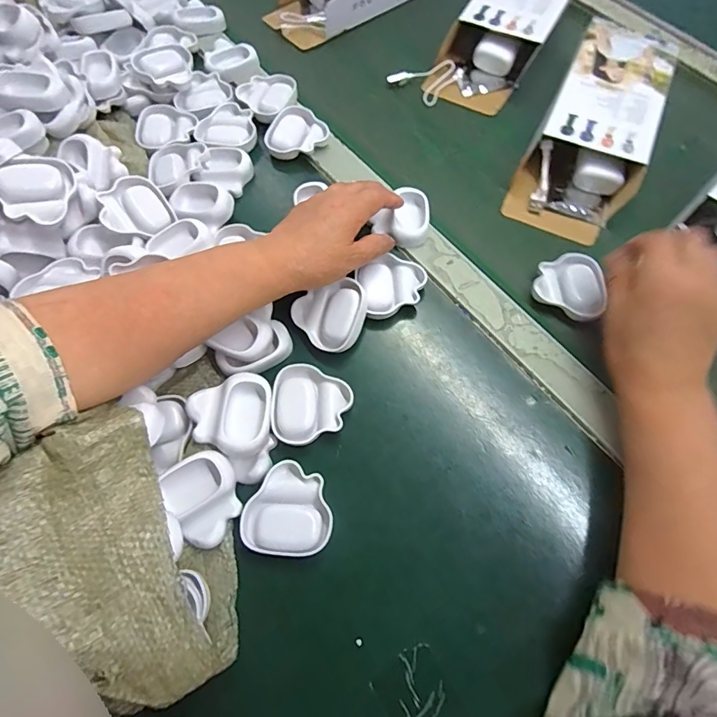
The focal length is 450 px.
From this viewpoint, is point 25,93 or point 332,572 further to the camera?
point 25,93

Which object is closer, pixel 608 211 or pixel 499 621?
pixel 499 621

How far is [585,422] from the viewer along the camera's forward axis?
355 mm

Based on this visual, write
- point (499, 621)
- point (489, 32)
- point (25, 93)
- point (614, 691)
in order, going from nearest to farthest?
point (614, 691) < point (499, 621) < point (25, 93) < point (489, 32)

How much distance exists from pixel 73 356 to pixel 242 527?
0.160 m

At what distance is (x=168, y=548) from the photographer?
0.276 meters

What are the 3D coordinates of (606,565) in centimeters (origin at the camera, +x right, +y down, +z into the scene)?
(17.0, 14.1, 30.9)

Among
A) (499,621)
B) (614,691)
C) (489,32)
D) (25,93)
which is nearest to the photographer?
(614,691)

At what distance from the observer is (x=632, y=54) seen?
43.8cm

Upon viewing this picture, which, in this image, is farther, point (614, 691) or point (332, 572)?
point (332, 572)

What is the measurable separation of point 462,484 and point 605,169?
321 millimetres

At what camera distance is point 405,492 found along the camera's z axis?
341 millimetres

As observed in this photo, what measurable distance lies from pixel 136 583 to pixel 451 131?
493 mm

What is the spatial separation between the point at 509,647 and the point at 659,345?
226mm

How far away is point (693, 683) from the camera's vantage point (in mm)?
233

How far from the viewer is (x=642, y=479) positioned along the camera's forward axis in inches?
11.71

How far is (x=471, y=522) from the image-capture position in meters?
0.331

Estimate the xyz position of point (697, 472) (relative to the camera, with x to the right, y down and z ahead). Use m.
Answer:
(0.213, 0.071, 0.281)

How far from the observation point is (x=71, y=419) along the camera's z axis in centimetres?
28.8

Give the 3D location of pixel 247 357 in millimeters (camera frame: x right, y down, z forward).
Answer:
(-89, -1, 364)

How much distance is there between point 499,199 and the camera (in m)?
0.445

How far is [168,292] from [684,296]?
34.9 cm

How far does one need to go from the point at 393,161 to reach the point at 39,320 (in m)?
0.349
